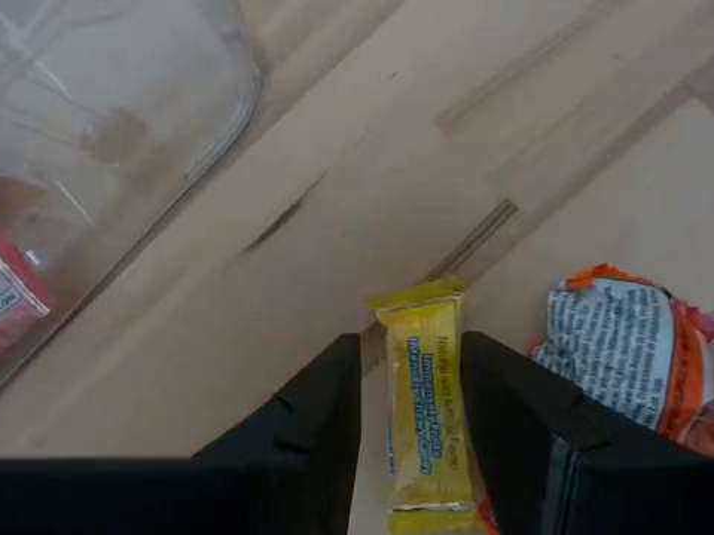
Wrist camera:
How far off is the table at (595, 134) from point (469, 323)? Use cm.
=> approximately 5.8 centimeters
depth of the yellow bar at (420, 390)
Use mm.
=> approximately 114 millimeters
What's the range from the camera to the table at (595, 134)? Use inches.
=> approximately 4.8 inches
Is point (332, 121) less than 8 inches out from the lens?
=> yes
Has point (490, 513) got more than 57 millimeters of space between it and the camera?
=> yes
